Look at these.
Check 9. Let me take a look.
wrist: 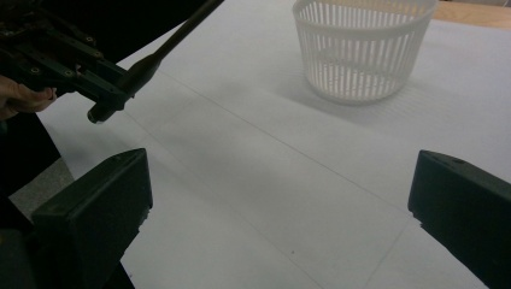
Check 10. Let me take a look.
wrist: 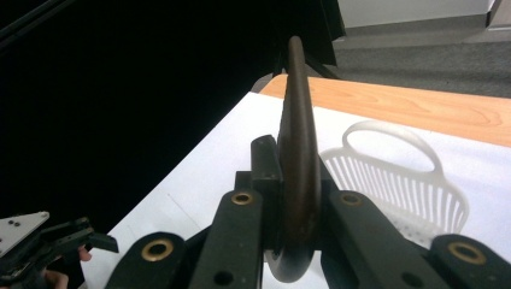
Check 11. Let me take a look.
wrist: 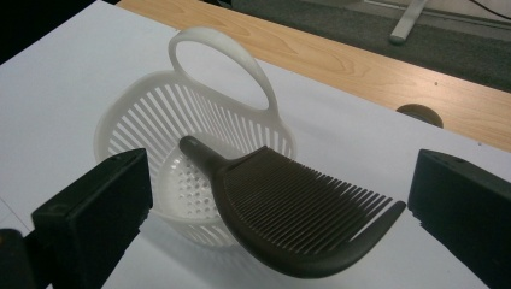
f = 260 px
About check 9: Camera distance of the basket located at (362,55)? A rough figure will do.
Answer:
255 mm
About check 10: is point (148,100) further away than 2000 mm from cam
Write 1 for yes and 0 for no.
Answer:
0
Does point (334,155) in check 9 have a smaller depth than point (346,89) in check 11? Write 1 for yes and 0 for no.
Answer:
1
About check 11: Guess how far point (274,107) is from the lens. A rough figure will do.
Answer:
159 mm
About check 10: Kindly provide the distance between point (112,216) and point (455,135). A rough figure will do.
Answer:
1261 mm
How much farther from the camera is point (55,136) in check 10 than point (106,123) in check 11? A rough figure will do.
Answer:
742 mm
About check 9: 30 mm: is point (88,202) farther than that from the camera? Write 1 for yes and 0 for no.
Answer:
1
